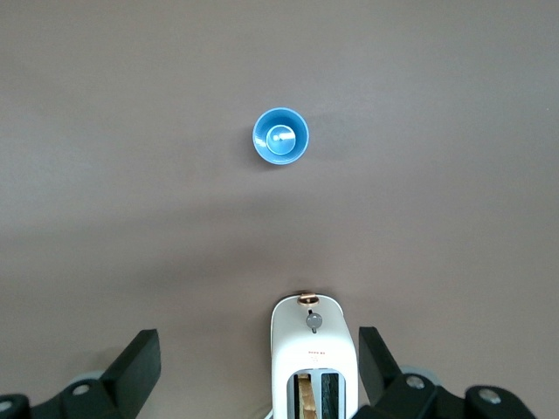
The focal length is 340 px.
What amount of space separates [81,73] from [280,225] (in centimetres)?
44.0

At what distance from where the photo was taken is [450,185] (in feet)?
1.996

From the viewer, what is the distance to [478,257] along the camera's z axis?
24.80 inches

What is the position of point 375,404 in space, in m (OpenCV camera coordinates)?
(0.024, 0.050, 0.087)

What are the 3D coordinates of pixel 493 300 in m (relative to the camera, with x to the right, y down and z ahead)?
(0.407, 0.173, 0.644)

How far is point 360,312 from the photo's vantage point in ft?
2.137

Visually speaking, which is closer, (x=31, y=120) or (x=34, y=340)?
(x=31, y=120)

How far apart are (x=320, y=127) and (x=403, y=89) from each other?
156 millimetres

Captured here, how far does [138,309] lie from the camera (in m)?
0.655

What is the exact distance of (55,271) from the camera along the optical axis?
2.115 ft

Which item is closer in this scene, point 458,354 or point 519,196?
point 519,196

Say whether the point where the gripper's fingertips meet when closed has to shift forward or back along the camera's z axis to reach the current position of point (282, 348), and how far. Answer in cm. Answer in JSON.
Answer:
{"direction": "forward", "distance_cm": 35.2}

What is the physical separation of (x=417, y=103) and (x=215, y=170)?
1.228 feet

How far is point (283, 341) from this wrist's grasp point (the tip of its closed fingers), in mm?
386

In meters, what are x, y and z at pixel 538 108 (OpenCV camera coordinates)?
(0.448, -0.179, 0.584)

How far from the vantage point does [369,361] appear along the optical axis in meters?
0.130

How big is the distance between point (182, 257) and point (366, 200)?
35.8 cm

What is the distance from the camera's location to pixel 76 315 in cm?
66.0

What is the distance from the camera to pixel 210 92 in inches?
23.13

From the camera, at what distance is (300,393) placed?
502mm

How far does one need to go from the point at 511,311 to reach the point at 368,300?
0.280m

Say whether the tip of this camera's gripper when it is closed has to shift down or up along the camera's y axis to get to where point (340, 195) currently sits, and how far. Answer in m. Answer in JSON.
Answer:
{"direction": "up", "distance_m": 0.087}

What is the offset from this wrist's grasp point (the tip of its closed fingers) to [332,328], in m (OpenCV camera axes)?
(0.089, 0.122, 0.357)

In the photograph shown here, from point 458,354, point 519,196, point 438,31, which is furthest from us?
point 458,354

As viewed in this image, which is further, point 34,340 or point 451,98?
point 34,340

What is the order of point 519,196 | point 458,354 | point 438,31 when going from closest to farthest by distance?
point 438,31 < point 519,196 < point 458,354

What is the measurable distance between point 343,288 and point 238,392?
30.5 cm
